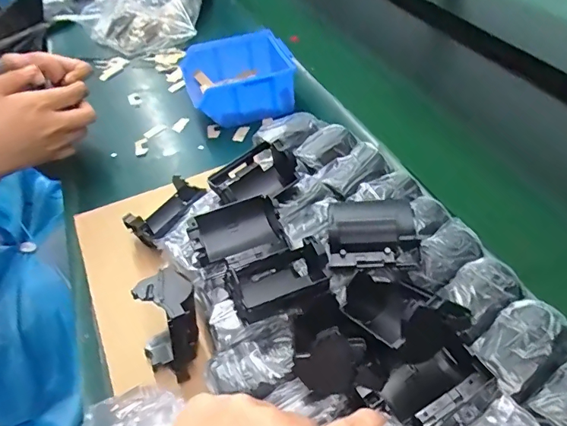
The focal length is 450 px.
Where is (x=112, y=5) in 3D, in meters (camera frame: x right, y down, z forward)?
(-0.304, -0.367, 0.790)

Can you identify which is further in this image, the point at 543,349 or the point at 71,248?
the point at 71,248

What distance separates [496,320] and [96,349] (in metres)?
0.310

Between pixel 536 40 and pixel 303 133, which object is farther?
pixel 536 40

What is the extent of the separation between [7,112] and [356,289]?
371mm

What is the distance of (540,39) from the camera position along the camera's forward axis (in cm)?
96.8

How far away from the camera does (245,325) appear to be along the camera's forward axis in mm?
314

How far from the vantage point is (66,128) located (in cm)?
49.0

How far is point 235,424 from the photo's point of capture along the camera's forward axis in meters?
0.193

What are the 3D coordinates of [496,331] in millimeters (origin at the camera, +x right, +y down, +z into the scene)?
(144, 80, 302)

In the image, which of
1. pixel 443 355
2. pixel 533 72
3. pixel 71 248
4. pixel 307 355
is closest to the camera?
pixel 307 355

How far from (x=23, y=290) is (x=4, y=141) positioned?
21.6 centimetres

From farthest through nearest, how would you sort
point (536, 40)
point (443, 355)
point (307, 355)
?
1. point (536, 40)
2. point (443, 355)
3. point (307, 355)

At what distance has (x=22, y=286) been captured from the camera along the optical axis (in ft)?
1.862

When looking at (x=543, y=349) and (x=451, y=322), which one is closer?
(x=451, y=322)

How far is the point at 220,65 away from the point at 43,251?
34.5 centimetres

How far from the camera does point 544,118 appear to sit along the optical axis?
1.808 ft

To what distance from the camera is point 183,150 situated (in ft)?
1.843

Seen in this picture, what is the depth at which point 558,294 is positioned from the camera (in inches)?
23.24

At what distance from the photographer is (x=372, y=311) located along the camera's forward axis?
0.321 m

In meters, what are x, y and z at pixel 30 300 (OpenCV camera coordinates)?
(-0.325, 0.112, 0.572)

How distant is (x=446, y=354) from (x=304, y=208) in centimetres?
16.7

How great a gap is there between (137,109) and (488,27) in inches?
37.16
